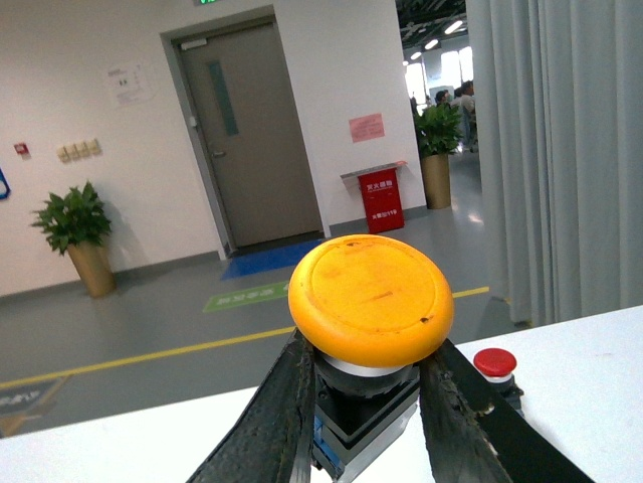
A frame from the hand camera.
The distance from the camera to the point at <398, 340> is 8 cm.
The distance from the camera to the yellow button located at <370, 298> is 8 cm.
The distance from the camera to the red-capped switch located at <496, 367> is 37 cm.
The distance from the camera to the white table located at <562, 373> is 45 cm.
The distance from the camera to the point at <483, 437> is 6 cm.
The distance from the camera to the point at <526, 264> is 159 cm.
